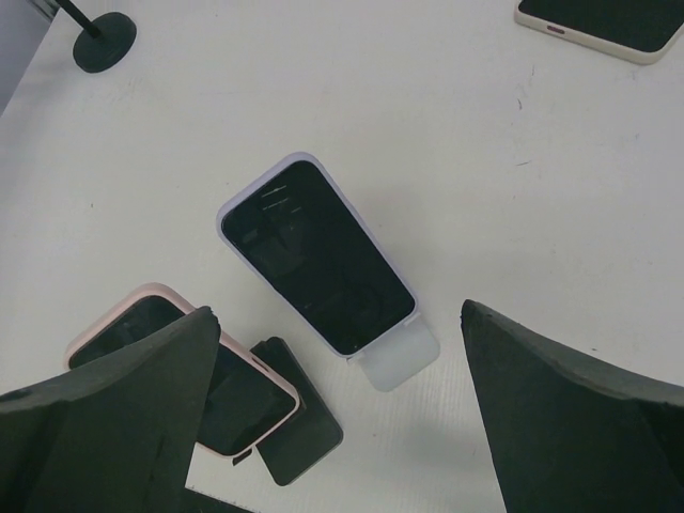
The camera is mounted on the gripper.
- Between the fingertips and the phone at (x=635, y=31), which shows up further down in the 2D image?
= the fingertips
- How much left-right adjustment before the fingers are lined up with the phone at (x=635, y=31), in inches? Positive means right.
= +10.8
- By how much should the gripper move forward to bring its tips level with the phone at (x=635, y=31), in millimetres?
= 330
